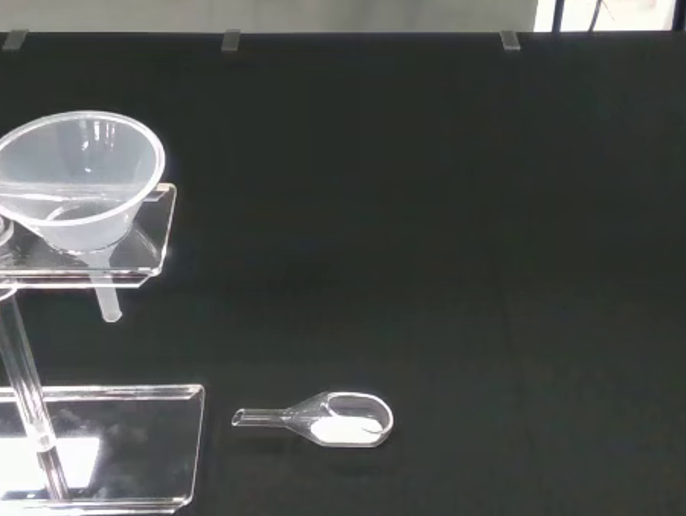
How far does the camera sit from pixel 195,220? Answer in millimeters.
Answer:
791 mm
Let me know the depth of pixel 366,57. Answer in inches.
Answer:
39.8 in
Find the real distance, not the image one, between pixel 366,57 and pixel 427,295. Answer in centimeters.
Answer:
38.1 cm
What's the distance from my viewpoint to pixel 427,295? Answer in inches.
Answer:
28.5 in
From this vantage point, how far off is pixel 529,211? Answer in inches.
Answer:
31.8 in
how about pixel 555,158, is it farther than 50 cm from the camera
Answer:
Yes
